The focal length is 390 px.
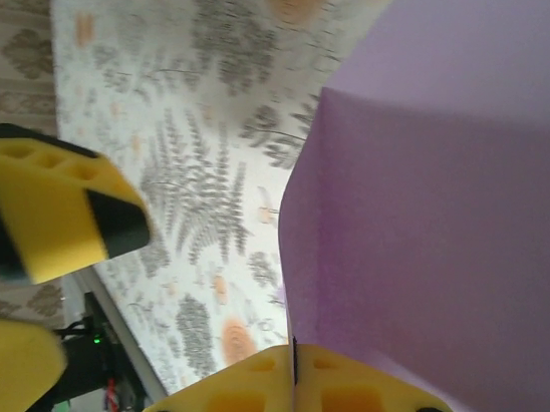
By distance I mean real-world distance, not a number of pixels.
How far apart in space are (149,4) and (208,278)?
7.52 inches

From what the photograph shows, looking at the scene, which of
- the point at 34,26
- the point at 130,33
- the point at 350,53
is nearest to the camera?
the point at 350,53

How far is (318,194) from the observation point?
0.151 meters

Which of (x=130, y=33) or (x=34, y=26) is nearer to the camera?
(x=130, y=33)

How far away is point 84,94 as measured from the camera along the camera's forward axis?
1.447ft

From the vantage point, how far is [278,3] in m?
0.166

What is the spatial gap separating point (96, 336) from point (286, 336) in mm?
353

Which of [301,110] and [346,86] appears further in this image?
[301,110]

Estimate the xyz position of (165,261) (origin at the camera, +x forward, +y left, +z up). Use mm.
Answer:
(302, 84, -42)

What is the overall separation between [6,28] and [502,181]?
2.211 ft

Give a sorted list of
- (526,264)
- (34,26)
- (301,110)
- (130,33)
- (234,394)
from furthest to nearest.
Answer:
(34,26) > (130,33) > (301,110) > (526,264) > (234,394)

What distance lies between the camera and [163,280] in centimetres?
30.9

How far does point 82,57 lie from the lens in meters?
0.430

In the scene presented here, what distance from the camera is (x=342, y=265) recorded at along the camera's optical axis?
0.145m

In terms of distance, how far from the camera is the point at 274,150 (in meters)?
0.179

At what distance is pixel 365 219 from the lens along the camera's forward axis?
13.4 centimetres

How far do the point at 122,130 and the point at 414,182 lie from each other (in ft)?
0.965

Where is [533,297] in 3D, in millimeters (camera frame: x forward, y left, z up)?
(92, -63, -22)

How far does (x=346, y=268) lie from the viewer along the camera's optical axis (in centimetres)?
14.3

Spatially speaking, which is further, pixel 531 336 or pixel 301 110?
pixel 301 110

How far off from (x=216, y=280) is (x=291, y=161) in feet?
0.338

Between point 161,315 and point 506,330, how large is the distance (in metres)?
0.277

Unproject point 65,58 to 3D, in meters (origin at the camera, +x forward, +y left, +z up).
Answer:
(0.492, 0.258, 0.182)
